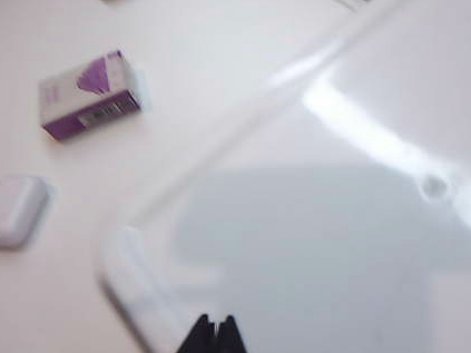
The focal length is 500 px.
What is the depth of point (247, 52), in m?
0.433
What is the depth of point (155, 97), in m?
0.428
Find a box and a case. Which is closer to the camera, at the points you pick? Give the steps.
Box: at (88, 94), depth ≈ 41.0 cm
Case: at (9, 209), depth ≈ 36.2 cm
Depths: 36.2 < 41.0
Closer to the camera: case
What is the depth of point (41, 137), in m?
0.433
